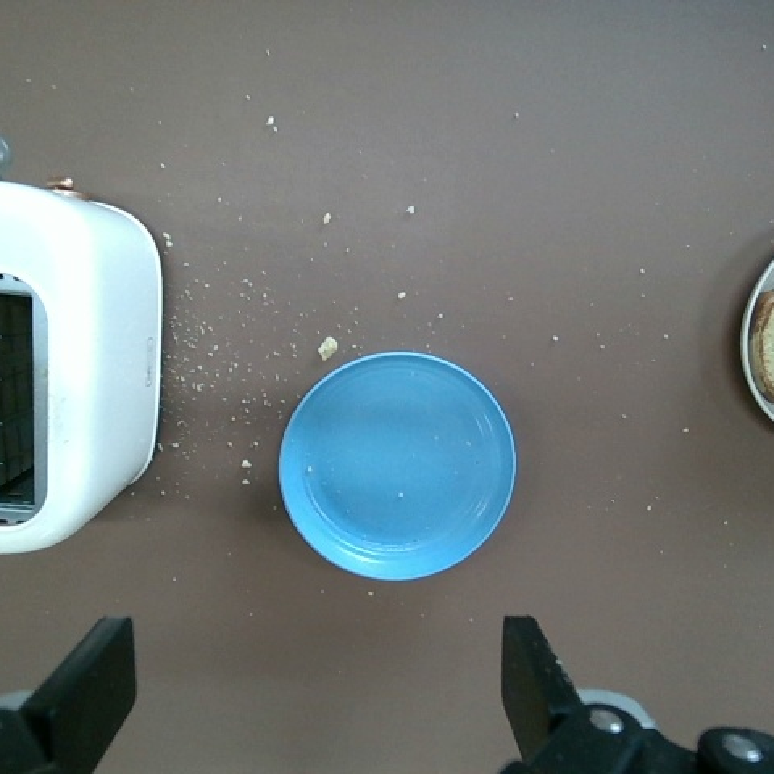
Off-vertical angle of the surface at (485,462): 75 degrees
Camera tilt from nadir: 11 degrees
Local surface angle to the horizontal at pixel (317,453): 12 degrees
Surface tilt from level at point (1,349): 73 degrees
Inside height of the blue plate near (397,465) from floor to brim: 2 centimetres
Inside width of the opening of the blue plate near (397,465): 19 centimetres
